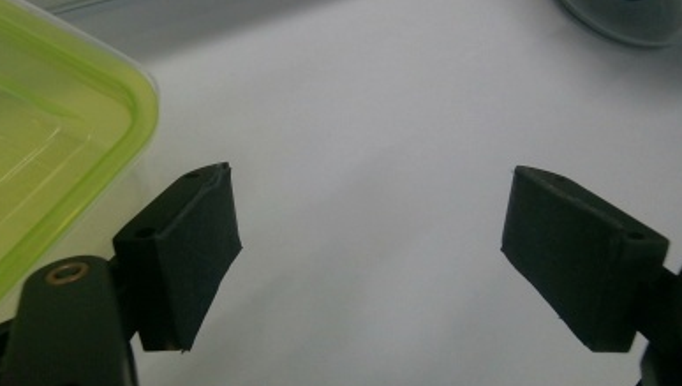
Compute the depth of the point at column 194, row 281 in camera coordinates. I need it in centimeters. Answer in JSON.

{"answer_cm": 8.4}

Taking depth into account, what's the distance between the green container at column 32, row 136 and the point at column 194, row 281? I need it in centimeters. Answer in JSON.

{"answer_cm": 13.0}

Depth of the point at column 418, row 312 from the viewer? I need it in centimeters. Answer in JSON.

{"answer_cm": 15.9}

Would you say the point at column 233, row 32 is behind the green container at column 32, row 136, depth-wise, from the camera's view? Answer in JSON.

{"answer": true}

